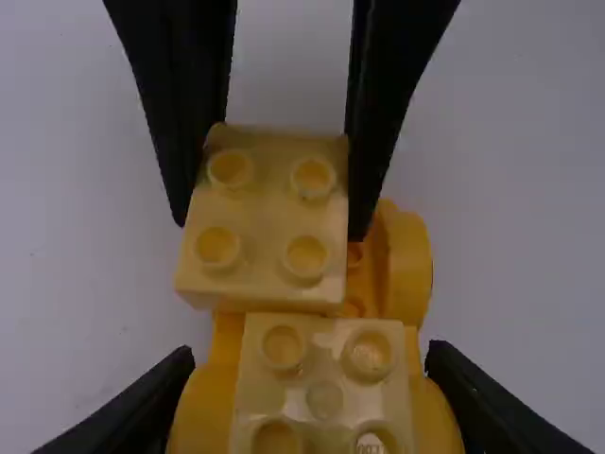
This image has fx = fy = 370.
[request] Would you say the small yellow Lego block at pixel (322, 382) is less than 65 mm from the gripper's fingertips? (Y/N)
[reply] Y.
